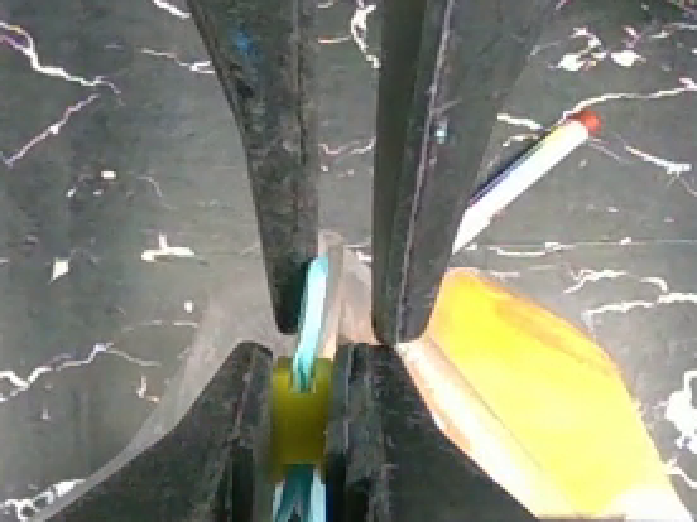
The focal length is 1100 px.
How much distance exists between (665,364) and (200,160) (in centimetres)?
18.2

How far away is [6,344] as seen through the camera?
348 mm

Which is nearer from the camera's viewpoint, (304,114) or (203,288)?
(304,114)

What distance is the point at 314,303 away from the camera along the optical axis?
14.1 centimetres

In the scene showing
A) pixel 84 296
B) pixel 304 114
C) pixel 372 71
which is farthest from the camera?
pixel 372 71

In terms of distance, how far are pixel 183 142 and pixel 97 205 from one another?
0.116 feet

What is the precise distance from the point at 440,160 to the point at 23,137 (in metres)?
0.26

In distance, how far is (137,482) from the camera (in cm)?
9.8

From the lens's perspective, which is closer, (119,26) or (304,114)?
(304,114)

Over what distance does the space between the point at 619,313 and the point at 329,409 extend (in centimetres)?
28.1

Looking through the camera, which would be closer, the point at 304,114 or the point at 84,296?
the point at 304,114

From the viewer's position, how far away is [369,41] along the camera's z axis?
386mm

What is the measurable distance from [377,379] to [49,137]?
25.4cm

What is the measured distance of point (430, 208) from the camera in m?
0.13

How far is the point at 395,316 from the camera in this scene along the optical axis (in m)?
0.14

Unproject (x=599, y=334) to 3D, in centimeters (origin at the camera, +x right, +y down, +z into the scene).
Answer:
(9.0, 2.6, 39.3)

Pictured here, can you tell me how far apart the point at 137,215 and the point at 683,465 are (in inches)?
8.37

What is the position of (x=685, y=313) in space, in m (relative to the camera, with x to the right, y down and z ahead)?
(0.124, 0.019, 0.402)

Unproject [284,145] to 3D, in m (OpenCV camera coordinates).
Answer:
(-0.007, -0.013, 0.125)

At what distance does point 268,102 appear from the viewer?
12.1 cm

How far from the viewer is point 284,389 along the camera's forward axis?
0.446 ft

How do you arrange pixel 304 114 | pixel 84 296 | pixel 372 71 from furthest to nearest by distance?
1. pixel 372 71
2. pixel 84 296
3. pixel 304 114

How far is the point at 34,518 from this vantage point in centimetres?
34.0
